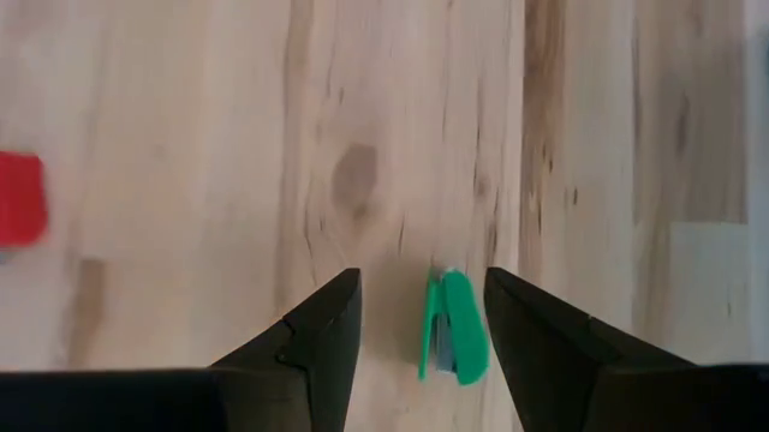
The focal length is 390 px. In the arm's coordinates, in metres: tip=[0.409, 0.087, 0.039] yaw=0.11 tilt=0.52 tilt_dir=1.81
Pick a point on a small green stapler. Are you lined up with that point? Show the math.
Small green stapler: at (453, 342)
Where the gripper would land: (428, 281)
Error right in the picture: about 0.009 m
Error up in the picture: about -0.021 m
Picture right, in the arm's axes = (cos(yaw), sin(yaw)) = (cos(0.11), sin(0.11)) = (0.994, 0.110)
Picture up, in the arm's axes = (-sin(yaw), cos(yaw)) = (-0.110, 0.994)
Move = error right * picture right + error up * picture up = 0.009 * (0.994, 0.110) + (-0.021) * (-0.110, 0.994) = (0.011, -0.020) m
Target = tip + move = (0.409, 0.087) + (0.011, -0.020) = (0.420, 0.067) m
Length of the move = sqrt(0.011^2 + (-0.020)^2) = 0.023 m
Lined up (within 0.02 m)? 0.023 >= 0.02, so no
